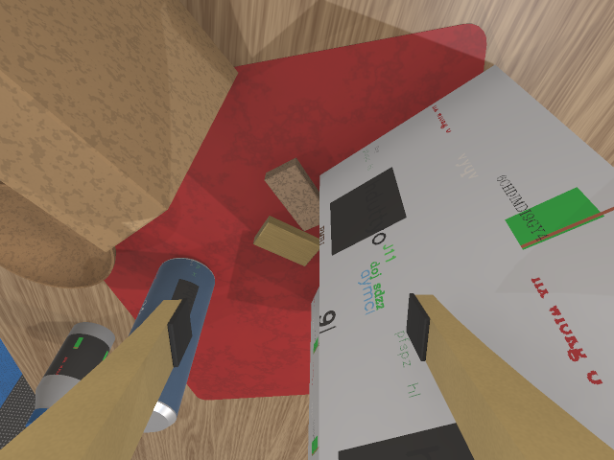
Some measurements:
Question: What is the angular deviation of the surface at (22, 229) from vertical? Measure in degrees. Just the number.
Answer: 63

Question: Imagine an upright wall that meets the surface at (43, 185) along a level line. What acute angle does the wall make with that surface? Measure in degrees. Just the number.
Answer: 90

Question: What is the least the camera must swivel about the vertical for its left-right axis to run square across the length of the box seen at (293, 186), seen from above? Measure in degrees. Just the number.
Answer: 32

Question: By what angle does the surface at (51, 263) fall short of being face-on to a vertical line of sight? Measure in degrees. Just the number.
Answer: 39

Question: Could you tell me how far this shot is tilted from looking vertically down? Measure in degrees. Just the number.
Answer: 41

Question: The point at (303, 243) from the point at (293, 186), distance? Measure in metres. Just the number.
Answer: 0.059

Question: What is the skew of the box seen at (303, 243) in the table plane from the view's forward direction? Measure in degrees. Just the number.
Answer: 61

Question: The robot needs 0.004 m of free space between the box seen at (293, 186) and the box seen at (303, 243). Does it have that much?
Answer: Yes.

